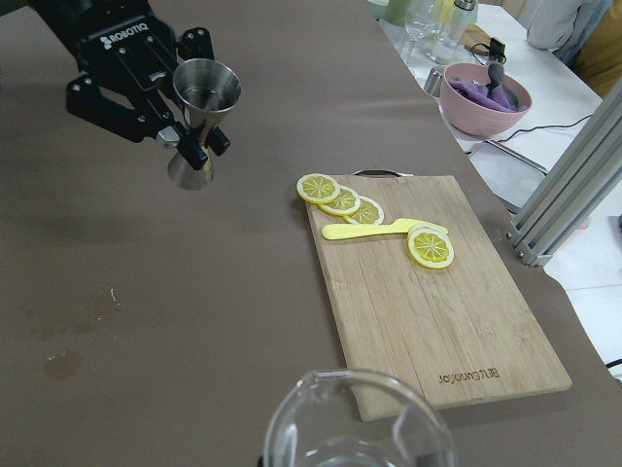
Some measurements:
Which of the spot at (37, 280) and the spot at (562, 105) is the camera farther from?
The spot at (562, 105)
Kindly provide the distance between the spot at (562, 105) and the spot at (493, 53). No need to be exact.
~231 mm
Let me know the depth of the spot at (161, 429). No need to be exact.
~389 mm
From the camera, how far is the spot at (575, 344)? No need to be exact.
~529 mm
